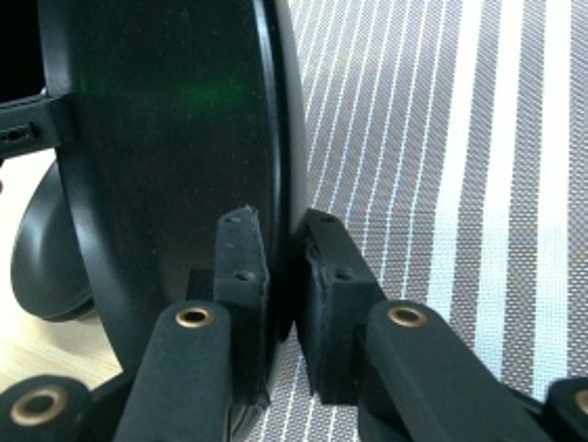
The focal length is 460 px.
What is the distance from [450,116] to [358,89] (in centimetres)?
7.1

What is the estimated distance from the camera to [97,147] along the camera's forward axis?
22.0cm

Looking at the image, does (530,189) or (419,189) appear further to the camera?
(419,189)

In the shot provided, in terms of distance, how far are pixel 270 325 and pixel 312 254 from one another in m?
0.016

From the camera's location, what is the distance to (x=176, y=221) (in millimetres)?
182

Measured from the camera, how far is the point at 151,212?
19.6 cm

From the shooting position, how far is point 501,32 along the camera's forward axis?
0.917 ft

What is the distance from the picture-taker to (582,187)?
8.79 inches

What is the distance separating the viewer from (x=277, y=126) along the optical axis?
8.1 centimetres

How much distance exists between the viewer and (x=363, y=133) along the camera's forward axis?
30.0cm

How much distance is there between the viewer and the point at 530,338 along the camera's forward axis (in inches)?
8.12

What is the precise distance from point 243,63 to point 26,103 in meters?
0.153

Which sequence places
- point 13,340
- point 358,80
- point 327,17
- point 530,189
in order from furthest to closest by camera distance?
1. point 13,340
2. point 327,17
3. point 358,80
4. point 530,189

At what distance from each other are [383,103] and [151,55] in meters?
0.175

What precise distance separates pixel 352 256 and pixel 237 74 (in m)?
0.060

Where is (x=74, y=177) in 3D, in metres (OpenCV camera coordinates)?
(-0.120, -0.024, 0.234)

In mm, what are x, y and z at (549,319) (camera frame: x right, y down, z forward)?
(106, 41, 207)

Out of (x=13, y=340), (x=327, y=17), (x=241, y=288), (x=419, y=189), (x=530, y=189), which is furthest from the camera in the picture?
(x=13, y=340)

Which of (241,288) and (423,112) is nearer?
(241,288)

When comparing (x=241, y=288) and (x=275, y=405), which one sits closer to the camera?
(x=241, y=288)

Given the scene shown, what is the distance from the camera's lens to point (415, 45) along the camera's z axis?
30.9 cm

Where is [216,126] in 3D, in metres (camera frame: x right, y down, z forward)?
(-0.024, -0.030, 0.140)

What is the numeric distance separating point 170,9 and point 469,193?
17.4 cm
